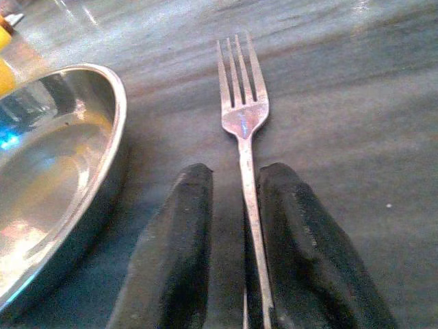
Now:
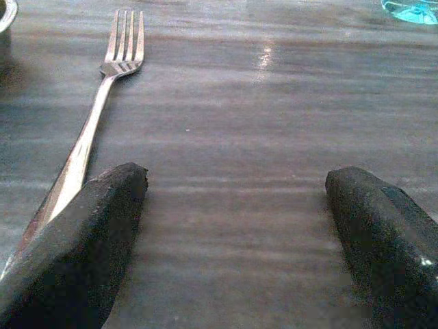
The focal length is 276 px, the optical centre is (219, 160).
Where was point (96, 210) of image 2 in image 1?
on the gripper
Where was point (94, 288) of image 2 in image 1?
on the gripper
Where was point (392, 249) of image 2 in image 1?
on the gripper
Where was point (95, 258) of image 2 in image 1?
on the gripper
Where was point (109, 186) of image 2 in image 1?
on the gripper
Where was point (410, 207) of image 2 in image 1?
on the gripper
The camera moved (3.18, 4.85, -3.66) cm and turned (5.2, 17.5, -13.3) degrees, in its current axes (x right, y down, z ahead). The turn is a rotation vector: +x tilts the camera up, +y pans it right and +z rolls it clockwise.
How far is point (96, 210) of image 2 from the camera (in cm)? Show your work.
Same point in image 1: it moves with the camera, so can't triangulate
Depth ≈ 6.6 cm
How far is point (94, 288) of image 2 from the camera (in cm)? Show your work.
Same point in image 1: it moves with the camera, so can't triangulate
Depth ≈ 6.2 cm
